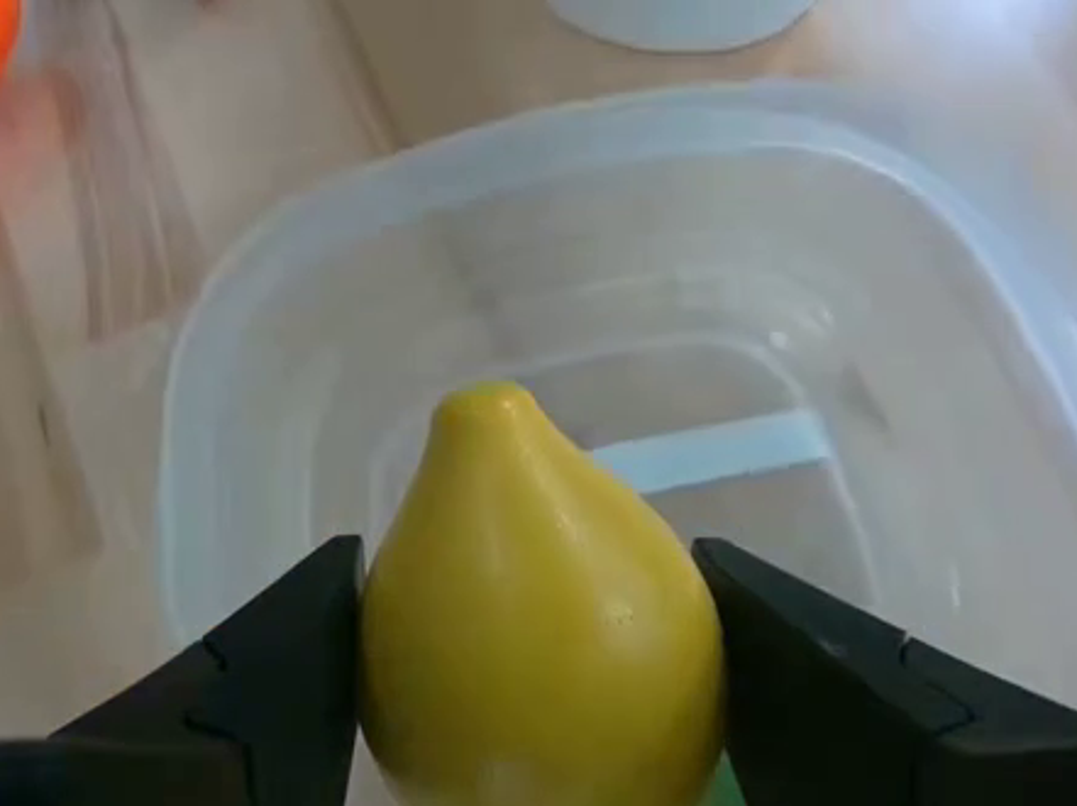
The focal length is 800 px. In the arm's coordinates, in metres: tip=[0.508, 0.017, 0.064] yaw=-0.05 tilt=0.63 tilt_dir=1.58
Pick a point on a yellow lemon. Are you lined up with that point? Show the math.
Yellow lemon: pixel (536, 648)
Going straight down, the gripper lands at: (548, 573)
Error right in the image ≈ -0.003 m
Error up in the image ≈ -0.011 m
Image right, in the arm's axes = (cos(yaw), sin(yaw)) = (cos(-0.05), sin(-0.05)) = (0.999, -0.050)
Image up, in the arm's axes = (-sin(yaw), cos(yaw)) = (0.050, 0.999)
Move = error right × image right + error up × image up = -0.003 × (0.999, -0.050) + (-0.011) × (0.050, 0.999) = (-0.004, -0.011) m
Target = tip + move = (0.508, 0.017) + (-0.004, -0.011) = (0.504, 0.006) m
Distance to move = √((-0.004)² + (-0.011)²) = 0.012 m
Lined up (within 0.02 m)? 0.012 < 0.02, so yes
